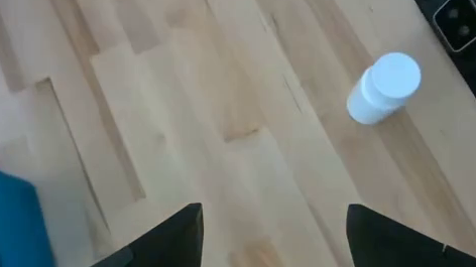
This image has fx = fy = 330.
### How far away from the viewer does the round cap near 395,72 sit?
255 millimetres

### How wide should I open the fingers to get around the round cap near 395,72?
37 millimetres

